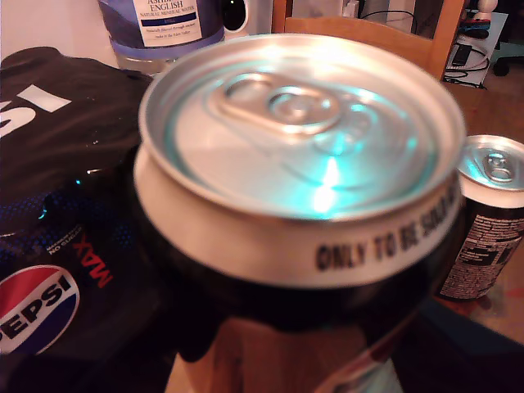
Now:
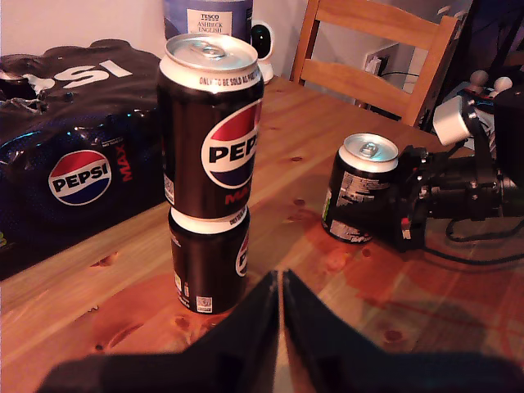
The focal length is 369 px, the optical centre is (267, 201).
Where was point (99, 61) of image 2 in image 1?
[17, 91]
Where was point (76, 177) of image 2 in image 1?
[19, 317]
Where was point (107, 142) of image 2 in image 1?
[56, 245]
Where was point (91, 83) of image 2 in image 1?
[9, 135]
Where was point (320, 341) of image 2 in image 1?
on the gripper
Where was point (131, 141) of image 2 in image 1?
[96, 224]
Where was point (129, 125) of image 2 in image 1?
[84, 201]
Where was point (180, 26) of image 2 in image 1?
[124, 9]
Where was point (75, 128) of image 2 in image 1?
out of view
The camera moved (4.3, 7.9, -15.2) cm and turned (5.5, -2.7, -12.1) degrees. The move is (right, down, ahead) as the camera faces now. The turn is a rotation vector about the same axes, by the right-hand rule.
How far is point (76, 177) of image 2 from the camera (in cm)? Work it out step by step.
Match in image 1: (19, 317)
Lens distortion: small
With the camera's turn undone = (19, 317) rotated by (-5.5, 2.7, 12.1) degrees = (15, 299)
Disparity in y = 299 - 177 = 122 px
Pixels from centre = 299 - 201 = 98 px
Depth = (focal length · move down - pixels from centre · move ahead) / disparity = (369 · 7.9 - 98 · (-15.2)) / 122 = (2915.1 - (-1489.6)) / 122 = 4404.7 / 122 = 36.1 cm
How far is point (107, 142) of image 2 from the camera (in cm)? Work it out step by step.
Match in image 1: (56, 245)
Lens distortion: small
With the camera's turn undone = (56, 245) rotated by (-5.5, 2.7, 12.1) degrees = (68, 237)
Disparity in y = 237 - 142 = 95 px
Pixels from centre = 237 - 201 = 36 px
Depth = (focal length · move down - pixels from centre · move ahead) / disparity = (369 · 7.9 - 36 · (-15.2)) / 95 = (2915.1 - (-547.2)) / 95 = 3462.3 / 95 = 36.4 cm
